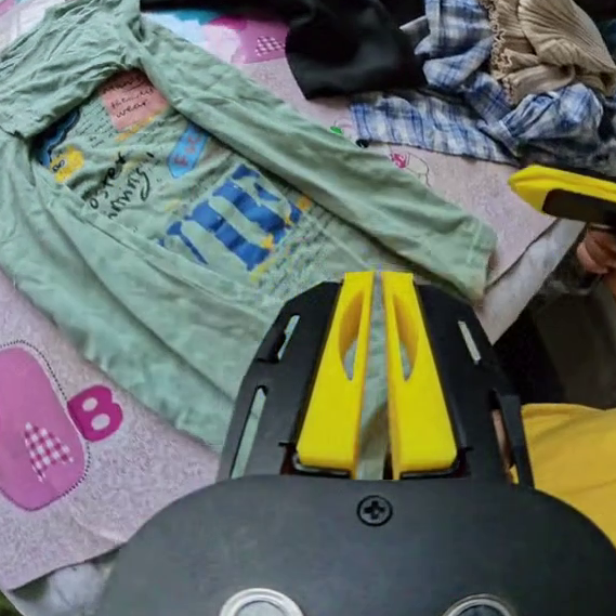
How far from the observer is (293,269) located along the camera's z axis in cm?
25.3

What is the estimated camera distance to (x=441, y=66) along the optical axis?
12.34 inches

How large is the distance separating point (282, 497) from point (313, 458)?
0.046ft

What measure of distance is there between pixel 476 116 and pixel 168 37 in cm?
45.2

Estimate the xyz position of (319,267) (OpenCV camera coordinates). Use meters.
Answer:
(0.010, -0.034, 0.258)

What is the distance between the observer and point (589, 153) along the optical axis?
0.992ft

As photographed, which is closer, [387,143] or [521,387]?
[387,143]

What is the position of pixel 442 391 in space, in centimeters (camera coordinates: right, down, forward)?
(3.5, 2.3, 7.4)

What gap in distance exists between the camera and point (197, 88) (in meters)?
0.27

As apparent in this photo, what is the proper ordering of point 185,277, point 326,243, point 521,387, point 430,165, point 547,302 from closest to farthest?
point 185,277, point 326,243, point 430,165, point 521,387, point 547,302

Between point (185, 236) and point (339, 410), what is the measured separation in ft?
0.70

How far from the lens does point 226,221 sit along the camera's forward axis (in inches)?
9.85

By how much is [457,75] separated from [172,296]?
1.448 ft

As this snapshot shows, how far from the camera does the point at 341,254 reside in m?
0.26

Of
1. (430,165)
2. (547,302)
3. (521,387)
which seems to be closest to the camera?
(430,165)

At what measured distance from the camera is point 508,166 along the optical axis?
13.50 inches

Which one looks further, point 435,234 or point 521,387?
point 521,387

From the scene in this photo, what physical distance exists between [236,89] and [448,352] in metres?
0.34

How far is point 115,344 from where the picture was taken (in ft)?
0.67

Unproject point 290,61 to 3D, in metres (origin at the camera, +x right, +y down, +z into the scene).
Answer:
(-0.035, -0.303, 0.303)

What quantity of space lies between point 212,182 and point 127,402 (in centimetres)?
19.6

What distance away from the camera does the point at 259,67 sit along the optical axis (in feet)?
0.97

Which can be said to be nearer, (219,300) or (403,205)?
(219,300)
